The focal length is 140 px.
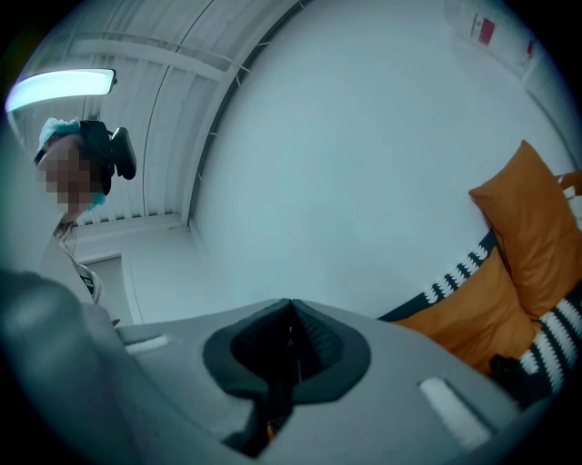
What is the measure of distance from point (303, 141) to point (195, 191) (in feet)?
5.375

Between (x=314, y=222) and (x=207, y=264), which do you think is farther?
(x=207, y=264)

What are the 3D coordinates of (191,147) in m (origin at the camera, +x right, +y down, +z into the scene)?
(-1.174, -0.954, 1.274)

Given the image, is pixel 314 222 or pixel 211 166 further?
pixel 211 166

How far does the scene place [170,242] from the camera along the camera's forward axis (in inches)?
64.50

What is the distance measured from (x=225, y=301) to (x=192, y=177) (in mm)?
1563

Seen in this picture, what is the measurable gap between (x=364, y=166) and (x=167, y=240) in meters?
2.455

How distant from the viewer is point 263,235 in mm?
983

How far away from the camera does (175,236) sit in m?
1.714

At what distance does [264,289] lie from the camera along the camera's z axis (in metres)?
1.040

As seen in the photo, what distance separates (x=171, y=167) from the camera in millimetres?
1285

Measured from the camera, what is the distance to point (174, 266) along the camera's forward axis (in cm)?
148.3

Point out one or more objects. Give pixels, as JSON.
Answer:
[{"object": "dark strap", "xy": [272, 403]}]

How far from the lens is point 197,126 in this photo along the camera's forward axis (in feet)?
3.767

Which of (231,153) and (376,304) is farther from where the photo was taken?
(231,153)

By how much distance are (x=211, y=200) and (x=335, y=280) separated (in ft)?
4.773

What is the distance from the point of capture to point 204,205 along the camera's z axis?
1531mm

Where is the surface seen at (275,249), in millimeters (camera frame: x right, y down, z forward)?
(-109, 144, 931)
